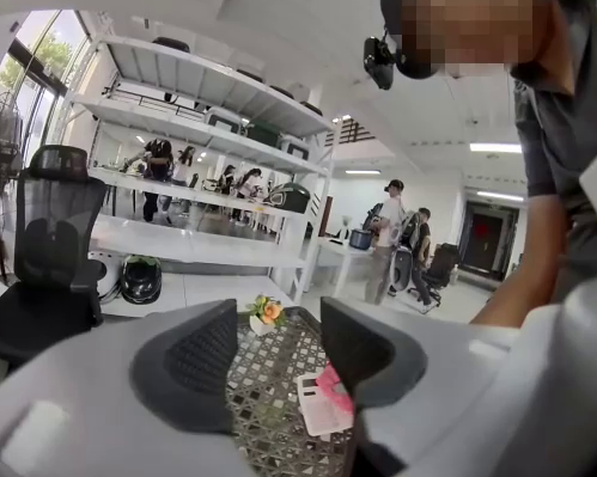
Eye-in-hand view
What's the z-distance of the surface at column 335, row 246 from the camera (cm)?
Roughly 202.4 cm from the viewpoint.
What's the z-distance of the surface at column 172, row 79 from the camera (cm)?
Roughly 85.5 cm from the viewpoint.
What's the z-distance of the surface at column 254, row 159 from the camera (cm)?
Roughly 156.0 cm from the viewpoint.
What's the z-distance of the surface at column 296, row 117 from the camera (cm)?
Roughly 134.0 cm from the viewpoint.
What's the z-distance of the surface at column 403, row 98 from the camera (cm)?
Roughly 190.9 cm from the viewpoint.
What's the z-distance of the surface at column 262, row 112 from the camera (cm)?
Roughly 135.6 cm from the viewpoint.
